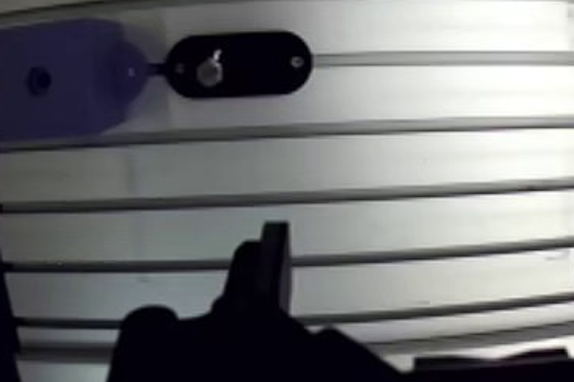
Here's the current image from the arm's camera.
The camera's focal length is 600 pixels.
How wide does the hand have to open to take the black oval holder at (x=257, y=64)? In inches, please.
That'd be about 1.8in.
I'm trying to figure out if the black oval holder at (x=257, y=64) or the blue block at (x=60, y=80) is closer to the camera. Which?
The blue block is the nearer one.
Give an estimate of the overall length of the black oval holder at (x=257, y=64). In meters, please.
Approximately 0.116m.
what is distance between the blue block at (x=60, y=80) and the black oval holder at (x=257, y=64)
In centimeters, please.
Just about 13.7cm.
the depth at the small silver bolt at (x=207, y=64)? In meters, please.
That's 0.374m.
